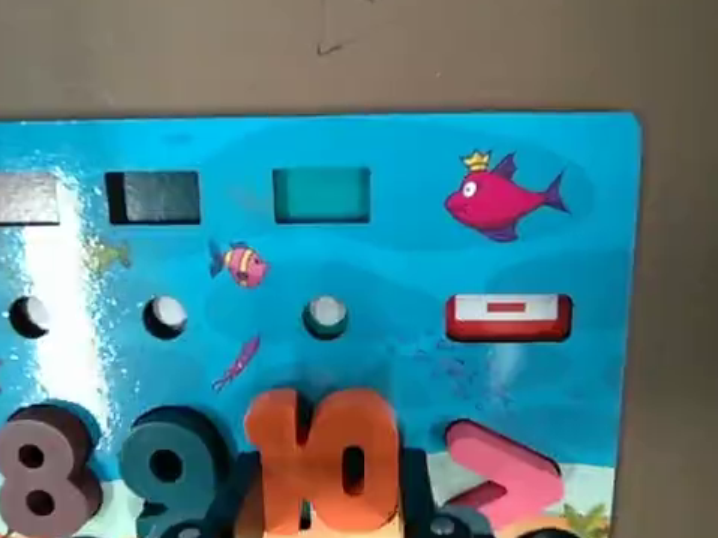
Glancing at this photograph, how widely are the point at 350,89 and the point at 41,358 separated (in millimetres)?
115

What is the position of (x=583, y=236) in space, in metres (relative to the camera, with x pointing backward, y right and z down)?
(-0.150, 0.058, -0.009)

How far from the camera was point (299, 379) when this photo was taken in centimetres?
16.2

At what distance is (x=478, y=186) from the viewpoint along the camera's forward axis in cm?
14.9

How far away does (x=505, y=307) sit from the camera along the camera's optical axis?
6.20 inches

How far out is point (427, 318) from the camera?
0.513 feet

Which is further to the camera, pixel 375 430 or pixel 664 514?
pixel 664 514

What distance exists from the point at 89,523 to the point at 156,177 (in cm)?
10.8

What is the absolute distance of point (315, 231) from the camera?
15.3 cm

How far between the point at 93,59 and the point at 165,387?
0.091m

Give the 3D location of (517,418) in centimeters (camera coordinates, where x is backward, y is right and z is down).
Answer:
(-16.1, 4.4, 4.2)

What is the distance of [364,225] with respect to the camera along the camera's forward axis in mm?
152

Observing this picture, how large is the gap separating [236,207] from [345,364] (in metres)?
0.052

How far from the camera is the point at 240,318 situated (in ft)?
0.523

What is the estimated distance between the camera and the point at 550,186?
147 millimetres

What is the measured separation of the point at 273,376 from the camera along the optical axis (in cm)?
16.2

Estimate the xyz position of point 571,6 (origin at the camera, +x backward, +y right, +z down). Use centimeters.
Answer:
(-14.2, 5.3, -6.5)

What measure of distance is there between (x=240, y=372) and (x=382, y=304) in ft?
0.146
